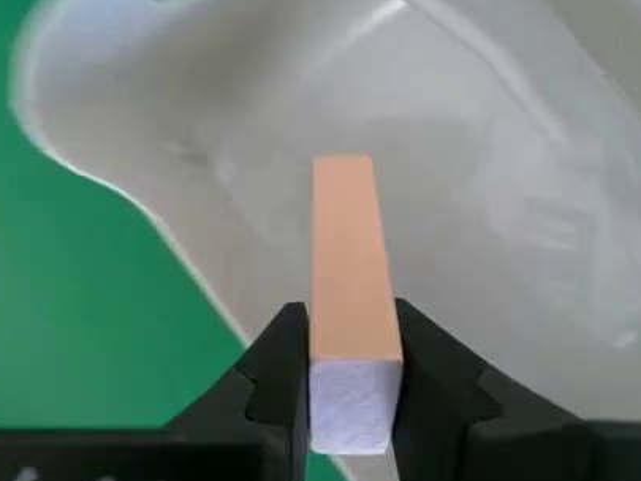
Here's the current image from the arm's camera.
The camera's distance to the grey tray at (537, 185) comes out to 16.9 cm.
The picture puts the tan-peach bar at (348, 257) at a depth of 10.0 cm.
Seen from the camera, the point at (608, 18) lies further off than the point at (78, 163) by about 3.9 cm.
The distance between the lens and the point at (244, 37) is 17.4 cm.
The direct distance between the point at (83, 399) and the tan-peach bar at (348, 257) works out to 16.3 cm.
